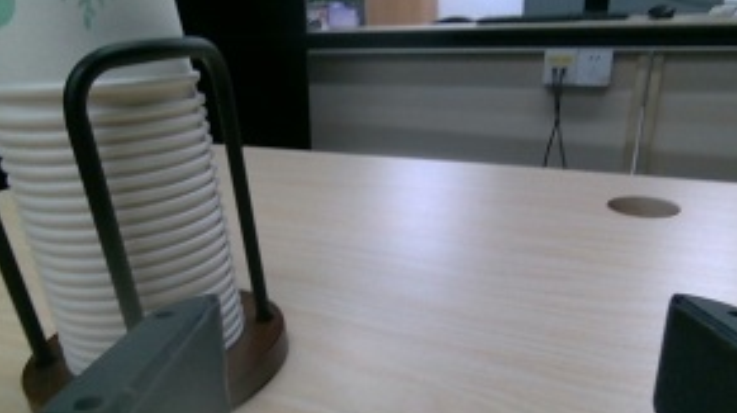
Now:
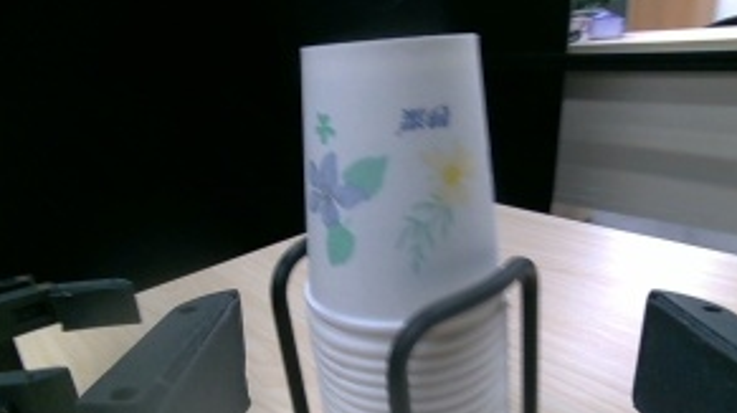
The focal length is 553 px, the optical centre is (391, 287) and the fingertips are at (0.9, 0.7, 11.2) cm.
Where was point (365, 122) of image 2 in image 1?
out of view
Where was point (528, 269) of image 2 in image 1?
[213, 55]
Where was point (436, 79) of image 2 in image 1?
out of view
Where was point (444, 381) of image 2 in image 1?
[141, 154]
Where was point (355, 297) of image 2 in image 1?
[24, 60]
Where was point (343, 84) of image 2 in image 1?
out of view
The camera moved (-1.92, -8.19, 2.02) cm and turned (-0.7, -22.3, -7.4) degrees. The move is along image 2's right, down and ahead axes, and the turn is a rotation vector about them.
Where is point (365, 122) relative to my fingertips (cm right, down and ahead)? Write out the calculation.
In image 1: out of view, so can't triangulate
Estimated depth ≈ 15.1 cm
Right of the camera = (x - centre x) · depth / focal length = (365 - 391) · 15.1 / 553 = -0.7 cm
Down from the camera = (y - centre y) · depth / focal length = (122 - 287) · 15.1 / 553 = -4.5 cm
From the fingertips = (right, down, depth) - fingertips = (-0.7, -4.5, 15.1) - (0.9, 0.7, 11.2) = (-1.6, -5.2, 3.9) cm
Is that point where the fingertips would close? no
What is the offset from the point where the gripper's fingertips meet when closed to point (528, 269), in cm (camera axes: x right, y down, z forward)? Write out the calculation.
In image 1: (213, 55)
Lens distortion: small
With the camera's turn undone = (213, 55) rotated by (0.7, 22.3, 7.4) degrees = (464, 49)
Shift in y = 49 - 269 = -220 px
Pixels from centre = 49 - 287 = -238 px
Depth = (focal length · move down - pixels from centre · move ahead) / shift = (553 · (-8.19) - (-238) · 2.02) / (-220) = (-4529.07 - (-480.76)) / (-220) = -4048.31 / (-220) = 18.4 cm
Right of the camera = (x - centre x) · depth / focal length = (528 - 391) · 18.4 / 553 = 4.6 cm
Down from the camera = (y - centre y) · depth / focal length = (269 - 287) · 18.4 / 553 = -0.6 cm
From the fingertips = (right, down, depth) - fingertips = (4.6, -0.6, 18.4) - (0.9, 0.7, 11.2) = (3.7, -1.3, 7.2) cm
Is that point where the fingertips would close? no
